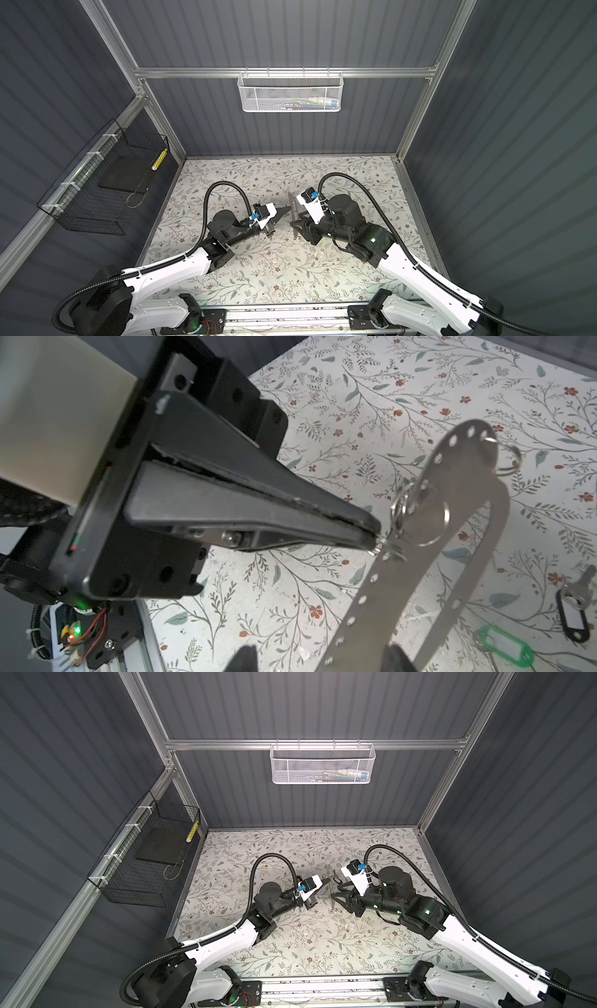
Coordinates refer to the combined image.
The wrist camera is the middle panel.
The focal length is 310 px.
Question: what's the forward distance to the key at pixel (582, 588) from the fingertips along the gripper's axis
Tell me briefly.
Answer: Approx. 6.8 in.

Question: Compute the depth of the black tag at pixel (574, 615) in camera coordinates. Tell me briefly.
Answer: Depth: 12.1 in.

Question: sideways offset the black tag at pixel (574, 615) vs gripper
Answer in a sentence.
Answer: I'd say 10.1 in to the right.

